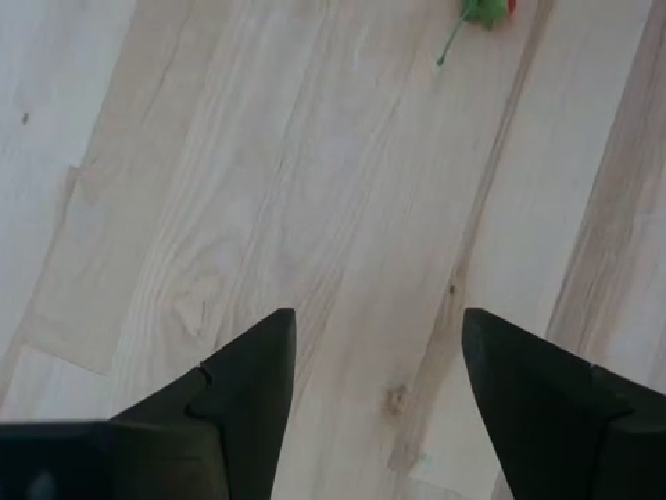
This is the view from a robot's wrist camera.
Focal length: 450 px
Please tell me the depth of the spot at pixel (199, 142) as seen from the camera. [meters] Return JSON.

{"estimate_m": 0.22}

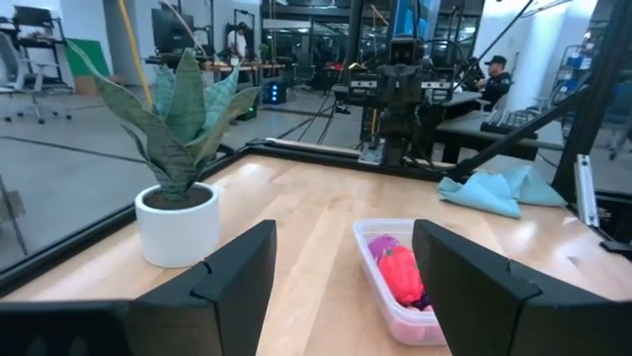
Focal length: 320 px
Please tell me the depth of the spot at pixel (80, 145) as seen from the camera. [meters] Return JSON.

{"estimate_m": 3.08}

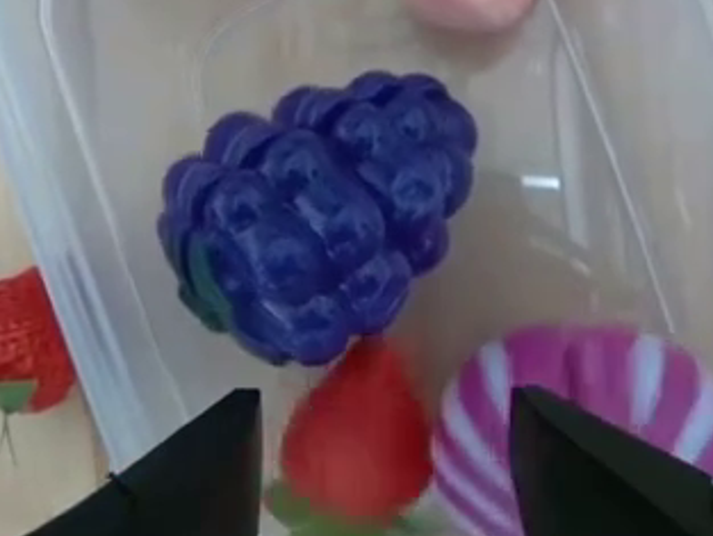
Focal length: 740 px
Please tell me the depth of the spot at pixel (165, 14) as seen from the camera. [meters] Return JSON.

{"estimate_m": 0.17}

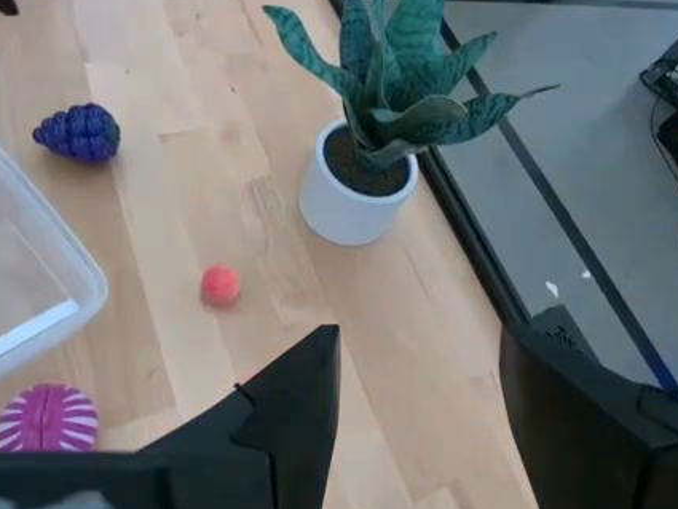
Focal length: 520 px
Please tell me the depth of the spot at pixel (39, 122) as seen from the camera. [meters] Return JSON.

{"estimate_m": 0.46}

